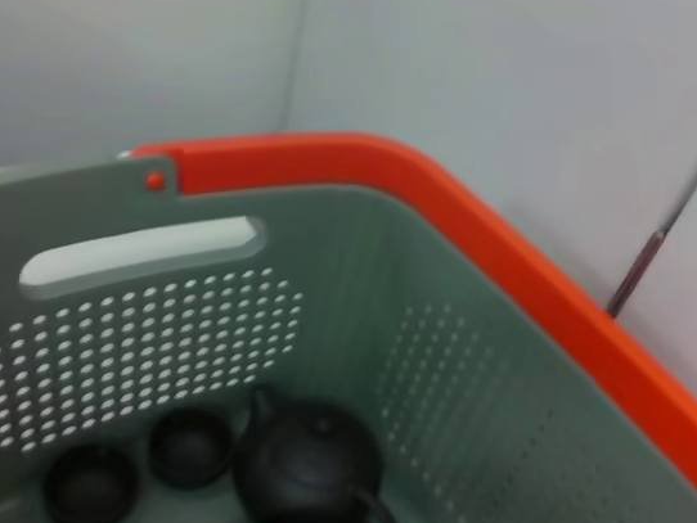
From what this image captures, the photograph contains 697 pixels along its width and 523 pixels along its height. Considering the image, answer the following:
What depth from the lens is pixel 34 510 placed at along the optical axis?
16.06 inches

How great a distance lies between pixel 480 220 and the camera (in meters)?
0.38

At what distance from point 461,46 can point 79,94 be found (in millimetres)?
343

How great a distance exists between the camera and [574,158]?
19.34 inches

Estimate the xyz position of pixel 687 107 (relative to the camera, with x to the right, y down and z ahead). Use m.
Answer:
(0.179, -0.082, 0.417)

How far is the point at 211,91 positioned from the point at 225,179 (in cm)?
41.1

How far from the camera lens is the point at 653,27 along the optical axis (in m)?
0.43

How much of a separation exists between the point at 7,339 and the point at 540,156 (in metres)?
0.34

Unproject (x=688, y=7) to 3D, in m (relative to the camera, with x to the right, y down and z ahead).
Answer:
(0.175, -0.131, 0.407)

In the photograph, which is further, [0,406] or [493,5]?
[493,5]

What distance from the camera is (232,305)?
1.373 ft

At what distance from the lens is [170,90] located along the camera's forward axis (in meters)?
0.73

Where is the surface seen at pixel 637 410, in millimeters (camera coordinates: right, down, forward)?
(125, 64, 336)

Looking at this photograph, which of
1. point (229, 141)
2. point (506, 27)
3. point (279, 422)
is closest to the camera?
point (229, 141)

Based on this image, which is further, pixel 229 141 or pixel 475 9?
pixel 475 9

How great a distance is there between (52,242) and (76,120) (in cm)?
41.2

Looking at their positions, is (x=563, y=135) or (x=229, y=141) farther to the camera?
(x=563, y=135)

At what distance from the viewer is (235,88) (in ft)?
2.48

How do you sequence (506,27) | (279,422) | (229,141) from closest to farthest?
1. (229,141)
2. (279,422)
3. (506,27)

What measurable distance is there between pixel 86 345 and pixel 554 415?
0.746 ft

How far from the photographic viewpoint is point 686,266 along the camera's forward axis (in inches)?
16.85

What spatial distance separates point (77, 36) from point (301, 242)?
1.203ft

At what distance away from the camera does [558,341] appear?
1.182 ft
